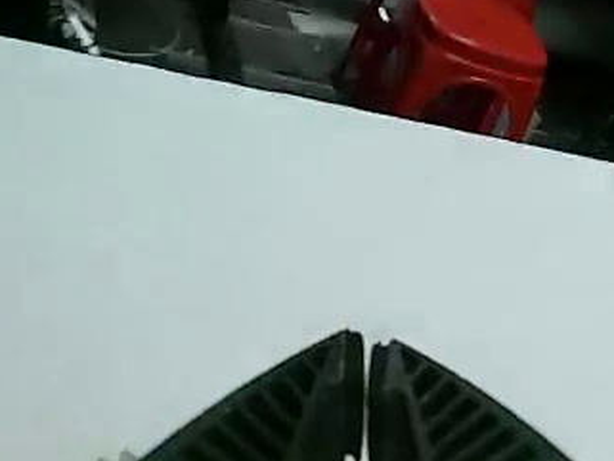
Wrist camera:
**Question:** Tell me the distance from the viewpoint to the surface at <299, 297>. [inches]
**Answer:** Depth: 16.3 in.

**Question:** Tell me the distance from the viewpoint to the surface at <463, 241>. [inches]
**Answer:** Depth: 19.1 in.

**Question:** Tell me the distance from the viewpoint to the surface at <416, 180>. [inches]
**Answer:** Depth: 20.4 in.

